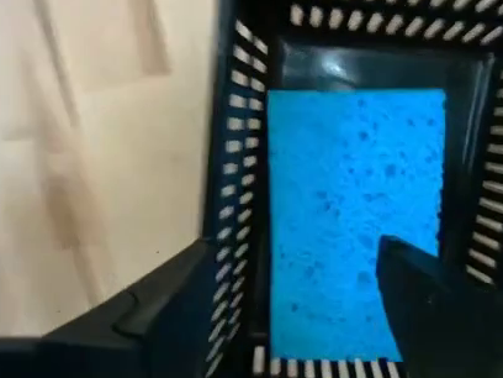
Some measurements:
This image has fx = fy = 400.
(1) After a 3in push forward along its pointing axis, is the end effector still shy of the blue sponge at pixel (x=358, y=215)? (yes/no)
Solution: no
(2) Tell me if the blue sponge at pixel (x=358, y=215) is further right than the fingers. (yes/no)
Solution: yes
